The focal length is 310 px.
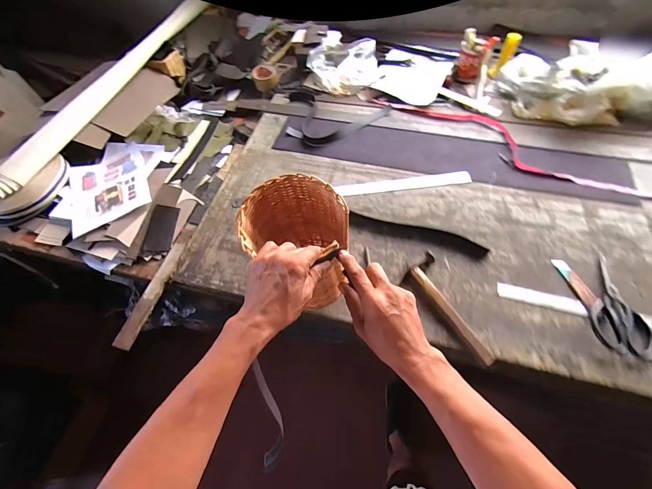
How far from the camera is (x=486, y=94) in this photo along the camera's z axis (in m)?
1.03

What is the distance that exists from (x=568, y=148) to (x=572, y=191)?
6.20 inches

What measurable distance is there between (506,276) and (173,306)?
105.9cm

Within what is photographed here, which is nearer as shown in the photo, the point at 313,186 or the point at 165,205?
the point at 313,186

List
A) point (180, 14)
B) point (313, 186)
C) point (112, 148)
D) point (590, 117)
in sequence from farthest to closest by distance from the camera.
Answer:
point (180, 14) → point (112, 148) → point (590, 117) → point (313, 186)

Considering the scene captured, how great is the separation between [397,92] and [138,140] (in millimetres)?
881

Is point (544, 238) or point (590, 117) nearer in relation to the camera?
point (544, 238)

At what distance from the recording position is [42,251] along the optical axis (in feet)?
2.80

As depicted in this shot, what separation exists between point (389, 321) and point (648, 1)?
1563 mm

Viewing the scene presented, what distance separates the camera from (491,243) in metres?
0.72

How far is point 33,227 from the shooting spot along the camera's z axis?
89.4 centimetres

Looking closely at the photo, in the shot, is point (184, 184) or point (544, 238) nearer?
point (544, 238)

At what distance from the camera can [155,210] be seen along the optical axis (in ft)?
2.76

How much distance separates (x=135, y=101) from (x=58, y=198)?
431mm

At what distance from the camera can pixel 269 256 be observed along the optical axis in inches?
14.21

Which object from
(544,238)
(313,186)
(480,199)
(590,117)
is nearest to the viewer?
(313,186)

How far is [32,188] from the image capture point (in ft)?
2.99

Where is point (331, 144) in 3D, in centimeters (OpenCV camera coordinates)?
(1.7, -30.5, 93.7)

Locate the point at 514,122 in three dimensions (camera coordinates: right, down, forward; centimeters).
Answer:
(57.8, -37.3, 94.2)

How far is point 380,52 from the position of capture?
1175mm

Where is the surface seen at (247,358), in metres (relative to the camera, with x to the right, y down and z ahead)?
(-0.081, 0.118, 0.317)

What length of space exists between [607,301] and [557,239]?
160 mm

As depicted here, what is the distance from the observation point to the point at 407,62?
3.703ft
